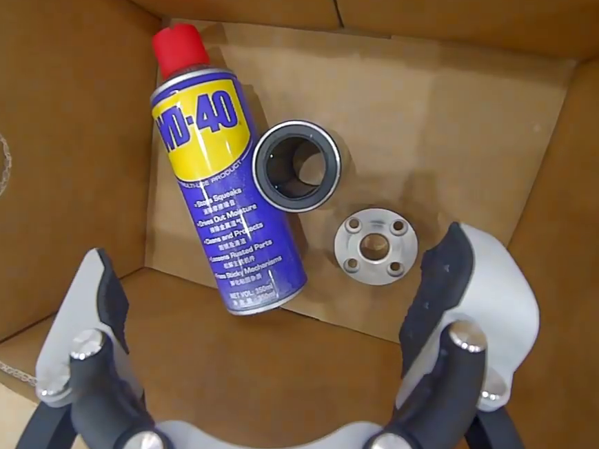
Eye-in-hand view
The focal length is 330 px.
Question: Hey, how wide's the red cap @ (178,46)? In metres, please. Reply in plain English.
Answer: The red cap @ (178,46): about 0.029 m.

